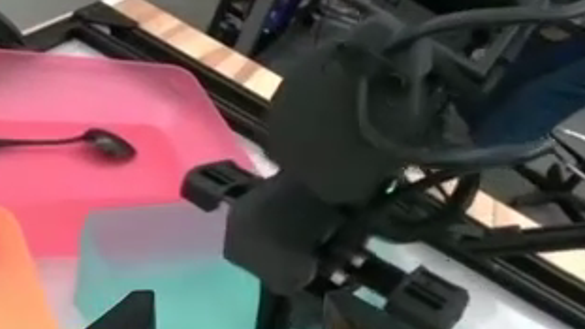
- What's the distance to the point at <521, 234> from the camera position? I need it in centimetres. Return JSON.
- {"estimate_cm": 66.7}
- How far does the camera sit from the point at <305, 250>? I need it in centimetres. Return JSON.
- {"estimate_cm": 30.3}
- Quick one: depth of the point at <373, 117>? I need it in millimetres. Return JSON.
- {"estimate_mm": 262}
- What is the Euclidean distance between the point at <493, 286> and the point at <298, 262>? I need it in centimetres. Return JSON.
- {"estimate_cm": 42.1}
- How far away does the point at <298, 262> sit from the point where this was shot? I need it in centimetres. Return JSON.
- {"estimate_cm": 30.7}
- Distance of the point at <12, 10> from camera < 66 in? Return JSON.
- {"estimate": false}
